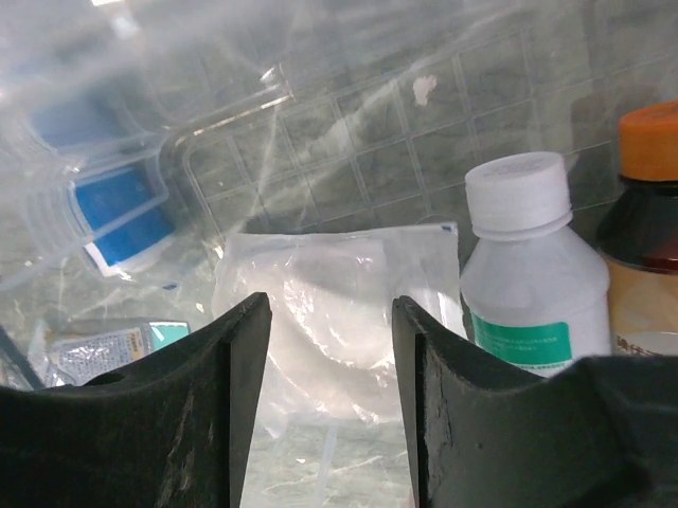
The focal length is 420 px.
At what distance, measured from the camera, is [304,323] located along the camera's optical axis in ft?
0.586

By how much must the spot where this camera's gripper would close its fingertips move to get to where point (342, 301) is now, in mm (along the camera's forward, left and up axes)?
(22, -1, -4)

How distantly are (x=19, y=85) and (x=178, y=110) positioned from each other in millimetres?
70

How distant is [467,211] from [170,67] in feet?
0.412

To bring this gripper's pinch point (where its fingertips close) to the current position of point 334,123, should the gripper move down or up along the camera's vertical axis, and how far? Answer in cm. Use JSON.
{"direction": "up", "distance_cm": 6.4}

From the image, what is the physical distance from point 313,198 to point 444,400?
0.116 metres

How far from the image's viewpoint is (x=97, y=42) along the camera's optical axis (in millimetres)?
157

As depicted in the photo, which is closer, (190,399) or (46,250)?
(190,399)

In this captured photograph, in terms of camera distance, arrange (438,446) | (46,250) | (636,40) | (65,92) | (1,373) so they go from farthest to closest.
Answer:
(1,373), (46,250), (65,92), (636,40), (438,446)

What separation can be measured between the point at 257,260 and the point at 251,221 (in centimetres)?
1.7

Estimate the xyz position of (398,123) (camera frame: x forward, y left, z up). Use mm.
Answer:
(151, -19, 46)

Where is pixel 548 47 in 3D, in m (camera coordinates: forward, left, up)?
(0.133, -0.065, 0.066)

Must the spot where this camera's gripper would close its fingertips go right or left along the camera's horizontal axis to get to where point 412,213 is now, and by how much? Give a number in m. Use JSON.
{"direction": "right", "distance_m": 0.029}

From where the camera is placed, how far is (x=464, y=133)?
149 mm

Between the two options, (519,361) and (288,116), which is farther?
(288,116)

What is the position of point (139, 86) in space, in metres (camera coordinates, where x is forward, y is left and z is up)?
(0.161, 0.081, 0.064)

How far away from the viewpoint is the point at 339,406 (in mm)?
192

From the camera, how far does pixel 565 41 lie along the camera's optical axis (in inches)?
5.19

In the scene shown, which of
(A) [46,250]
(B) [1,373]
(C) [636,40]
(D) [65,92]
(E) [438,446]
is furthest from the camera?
(B) [1,373]

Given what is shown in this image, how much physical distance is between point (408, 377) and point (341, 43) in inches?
4.39

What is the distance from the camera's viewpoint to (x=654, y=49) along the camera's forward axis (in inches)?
5.07

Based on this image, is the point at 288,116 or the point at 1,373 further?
the point at 1,373

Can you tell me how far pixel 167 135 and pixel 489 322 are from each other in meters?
0.141

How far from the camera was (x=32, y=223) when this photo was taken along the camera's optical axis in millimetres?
197

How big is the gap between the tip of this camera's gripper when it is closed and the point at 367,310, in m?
0.026

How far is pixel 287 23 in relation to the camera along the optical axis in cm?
14.3

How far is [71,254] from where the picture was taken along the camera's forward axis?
0.660 ft
